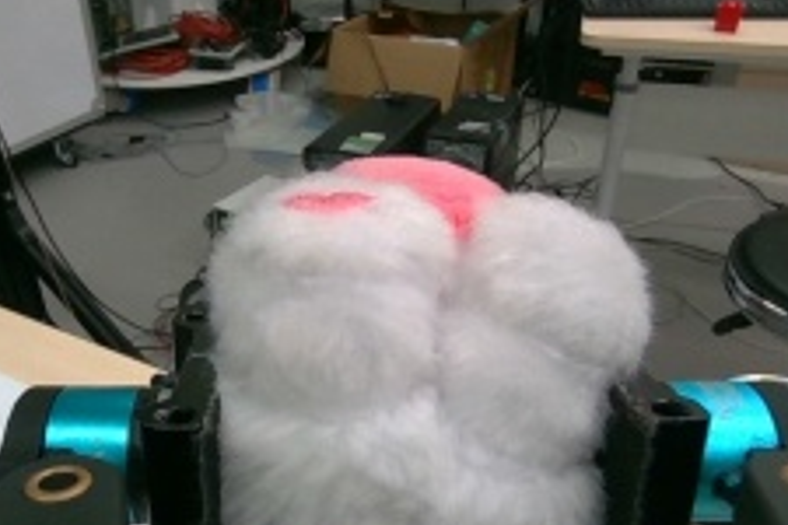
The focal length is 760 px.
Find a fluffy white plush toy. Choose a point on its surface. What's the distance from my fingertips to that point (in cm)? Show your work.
Where the fingertips would meet: at (368, 368), depth ≈ 11.2 cm
Fluffy white plush toy: at (429, 299), depth ≈ 8.3 cm
Forward = object depth - fingertip depth = 8.3 - 11.2 = -2.9 cm
Right of the fingertips ≈ 0.4 cm
Down from the fingertips ≈ -0.9 cm
Distance = √(forward² + right² + down²) = √((-2.9)² + 0.4² + (-0.9)²) = 3.1 cm
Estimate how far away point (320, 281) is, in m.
0.081
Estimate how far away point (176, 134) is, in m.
2.685
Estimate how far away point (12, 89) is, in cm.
225.9
